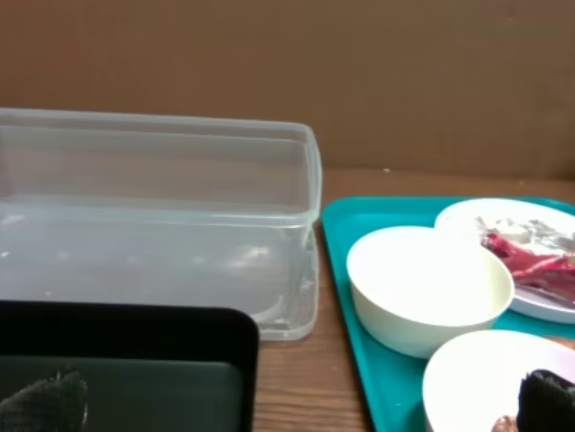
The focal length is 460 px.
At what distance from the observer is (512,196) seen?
55.8 centimetres

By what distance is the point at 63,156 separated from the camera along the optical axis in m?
0.443

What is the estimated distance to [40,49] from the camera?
0.571m

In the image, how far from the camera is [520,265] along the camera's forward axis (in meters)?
0.355

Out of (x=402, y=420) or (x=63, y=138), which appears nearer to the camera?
(x=402, y=420)

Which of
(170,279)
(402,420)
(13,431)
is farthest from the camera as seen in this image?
(170,279)

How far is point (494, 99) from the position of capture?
56.3 centimetres

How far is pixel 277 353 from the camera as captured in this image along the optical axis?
1.051ft

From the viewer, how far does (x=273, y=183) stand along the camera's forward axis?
1.476ft

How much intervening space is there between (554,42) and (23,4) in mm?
624

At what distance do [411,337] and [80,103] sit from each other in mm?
515

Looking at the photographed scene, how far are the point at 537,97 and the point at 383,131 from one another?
0.639 feet

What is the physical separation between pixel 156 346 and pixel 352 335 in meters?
0.133

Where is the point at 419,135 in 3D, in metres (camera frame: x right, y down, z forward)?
(0.173, -0.104, 0.593)

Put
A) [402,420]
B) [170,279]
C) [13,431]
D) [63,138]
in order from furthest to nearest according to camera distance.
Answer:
[63,138]
[170,279]
[402,420]
[13,431]

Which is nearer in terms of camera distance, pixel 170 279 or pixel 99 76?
pixel 170 279

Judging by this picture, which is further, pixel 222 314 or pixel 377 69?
pixel 377 69

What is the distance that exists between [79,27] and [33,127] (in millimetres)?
189

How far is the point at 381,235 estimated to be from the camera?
0.364 metres

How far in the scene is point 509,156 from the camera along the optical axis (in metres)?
0.600

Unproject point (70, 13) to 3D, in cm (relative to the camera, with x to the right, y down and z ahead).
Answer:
(-25.3, -23.7, 54.5)

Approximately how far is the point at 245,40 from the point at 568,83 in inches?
15.65

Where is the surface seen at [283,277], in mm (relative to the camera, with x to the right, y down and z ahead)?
(-3, 43, 313)
